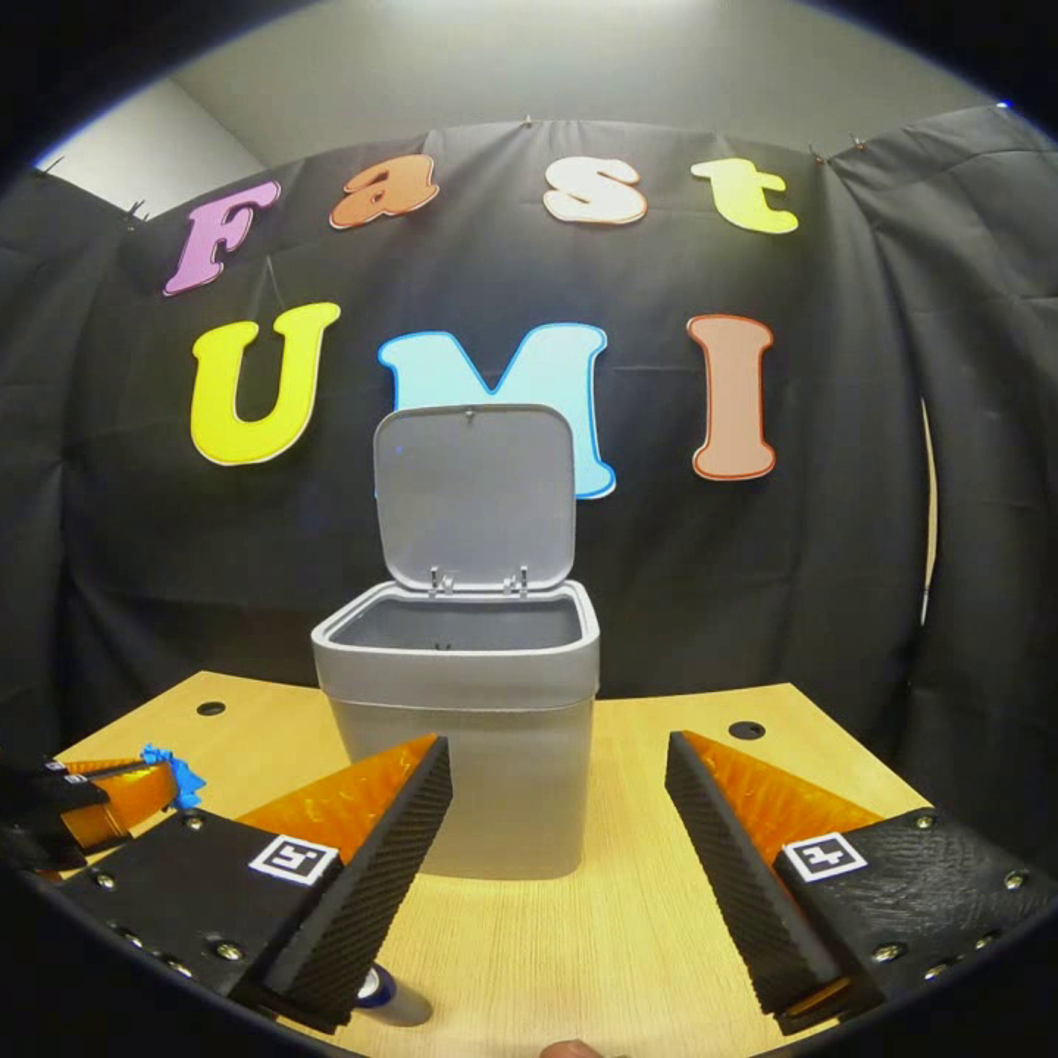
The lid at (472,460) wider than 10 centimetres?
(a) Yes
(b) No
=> (a) Yes
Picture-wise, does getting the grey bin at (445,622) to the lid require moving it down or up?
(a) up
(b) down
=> (a) up
